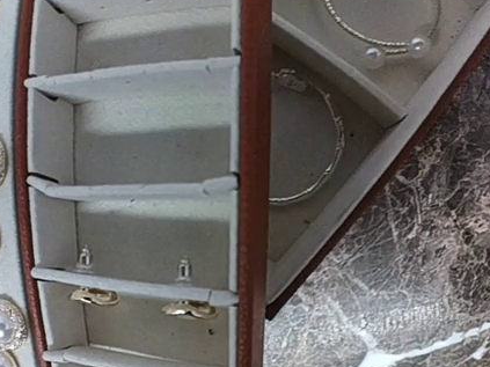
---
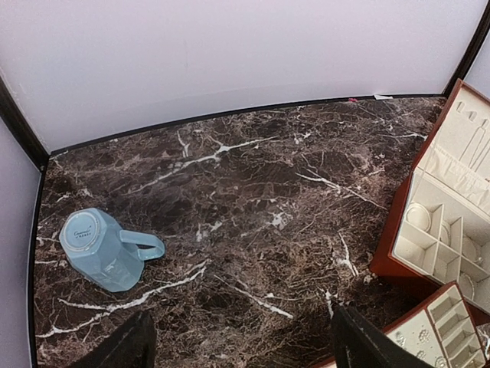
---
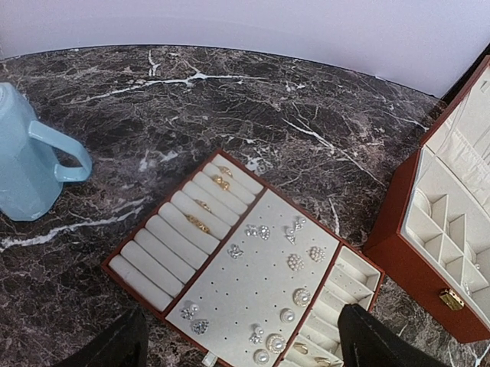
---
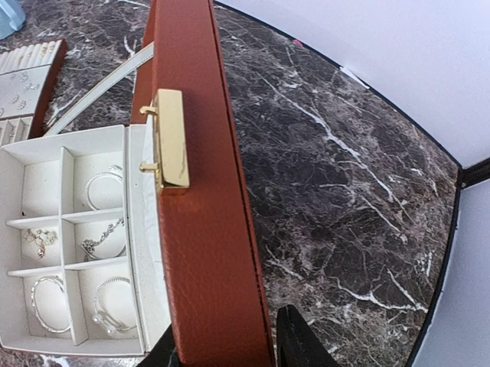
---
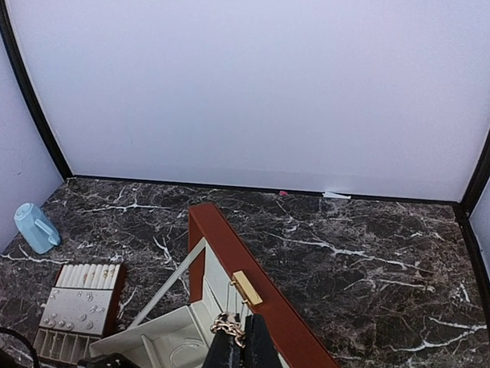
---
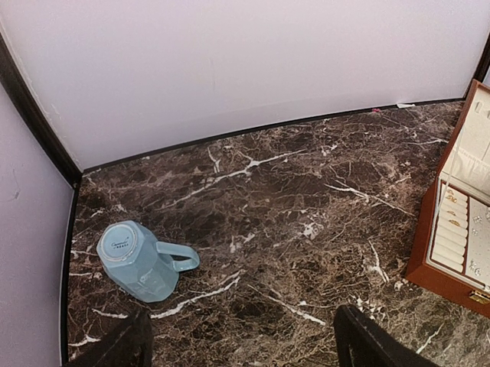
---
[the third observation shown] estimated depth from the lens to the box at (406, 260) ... 22 centimetres.
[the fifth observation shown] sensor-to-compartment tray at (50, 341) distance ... 34 centimetres.
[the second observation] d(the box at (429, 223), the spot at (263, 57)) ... 43 centimetres.
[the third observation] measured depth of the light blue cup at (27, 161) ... 15 centimetres.
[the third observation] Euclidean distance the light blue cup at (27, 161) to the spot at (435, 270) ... 38 centimetres.
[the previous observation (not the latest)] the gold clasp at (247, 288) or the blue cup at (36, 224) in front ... The gold clasp.
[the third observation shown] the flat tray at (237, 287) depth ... 19 centimetres.
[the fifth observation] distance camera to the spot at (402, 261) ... 43 centimetres.
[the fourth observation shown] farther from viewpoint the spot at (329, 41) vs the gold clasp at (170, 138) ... The spot at (329, 41).
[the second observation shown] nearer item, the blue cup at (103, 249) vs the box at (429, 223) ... The blue cup.
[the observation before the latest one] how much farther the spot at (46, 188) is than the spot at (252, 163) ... 13 centimetres.
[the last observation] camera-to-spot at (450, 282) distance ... 25 centimetres.
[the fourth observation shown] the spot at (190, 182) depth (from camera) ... 7 centimetres.
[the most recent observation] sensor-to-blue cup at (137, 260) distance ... 26 centimetres.
